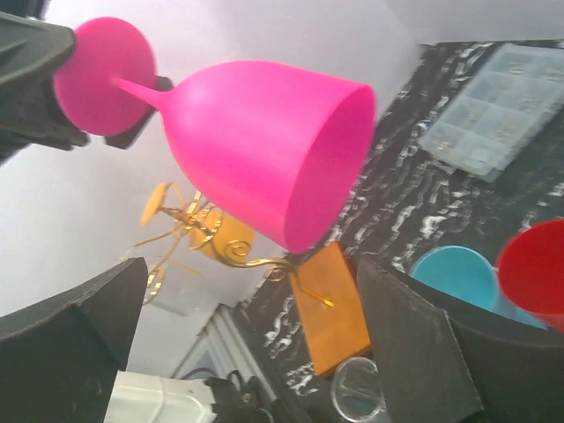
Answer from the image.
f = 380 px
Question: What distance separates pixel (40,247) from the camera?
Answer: 26.3 inches

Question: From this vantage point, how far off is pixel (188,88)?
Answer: 7.3 inches

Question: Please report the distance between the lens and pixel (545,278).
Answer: 14.3 inches

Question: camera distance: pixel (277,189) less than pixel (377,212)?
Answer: yes

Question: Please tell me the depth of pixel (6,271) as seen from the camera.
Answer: 25.8 inches

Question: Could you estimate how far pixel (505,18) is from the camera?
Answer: 25.7 inches

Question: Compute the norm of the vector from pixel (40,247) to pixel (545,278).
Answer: 29.4 inches

